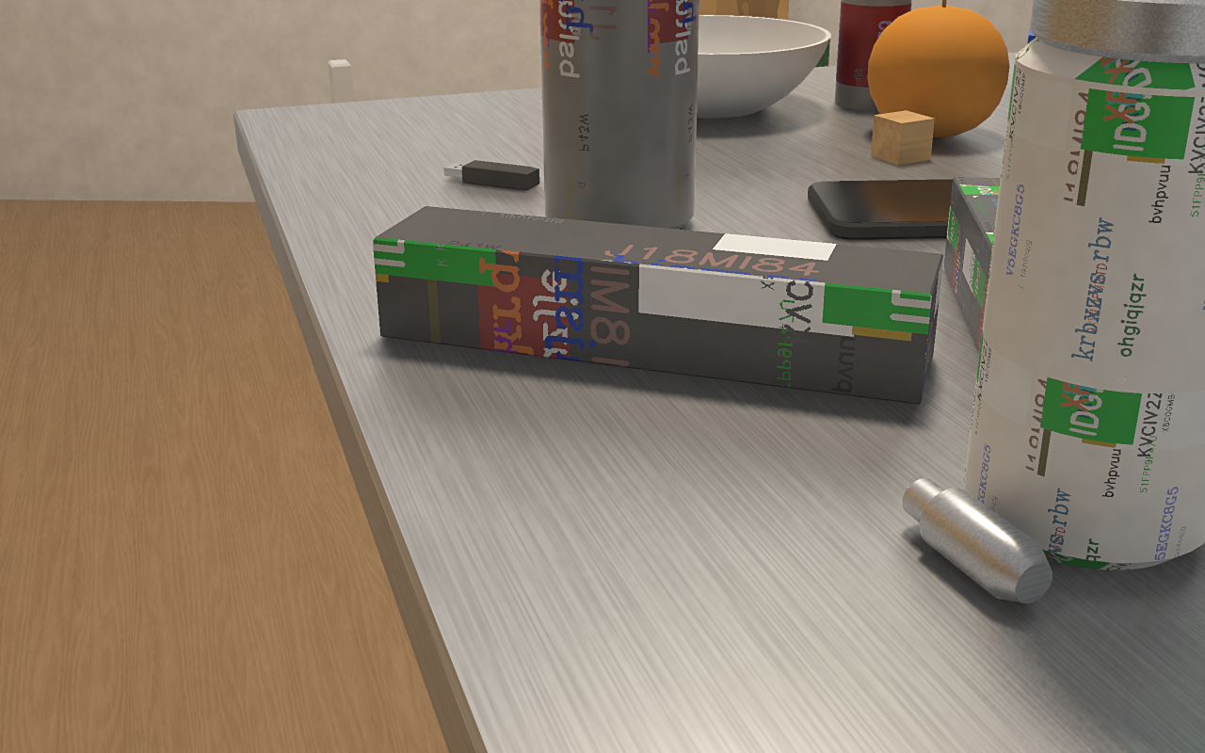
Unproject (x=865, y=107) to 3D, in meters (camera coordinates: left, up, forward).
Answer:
(-0.174, 0.178, 0.858)

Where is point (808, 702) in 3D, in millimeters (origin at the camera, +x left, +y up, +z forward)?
(-47, -74, 294)

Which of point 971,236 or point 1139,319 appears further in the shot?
point 971,236

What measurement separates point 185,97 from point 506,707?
3247 mm

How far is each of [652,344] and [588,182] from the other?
150 mm

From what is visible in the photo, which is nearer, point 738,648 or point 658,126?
point 738,648

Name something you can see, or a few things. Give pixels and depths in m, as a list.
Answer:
- plug (979, 541): 0.330 m
- block (902, 137): 0.723 m

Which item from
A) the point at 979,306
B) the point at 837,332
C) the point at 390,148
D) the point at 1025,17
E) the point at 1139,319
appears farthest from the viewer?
the point at 1025,17

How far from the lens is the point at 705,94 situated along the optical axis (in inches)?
31.72

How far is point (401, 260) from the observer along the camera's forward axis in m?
0.482

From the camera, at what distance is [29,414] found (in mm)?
2202

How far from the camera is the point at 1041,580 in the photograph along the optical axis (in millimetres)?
323

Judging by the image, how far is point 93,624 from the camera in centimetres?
163.5

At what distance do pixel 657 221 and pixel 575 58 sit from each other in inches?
3.26

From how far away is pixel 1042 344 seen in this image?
1.066ft

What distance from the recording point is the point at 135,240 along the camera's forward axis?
3.082m

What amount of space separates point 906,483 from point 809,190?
0.298 metres

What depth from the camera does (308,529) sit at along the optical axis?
1846 mm
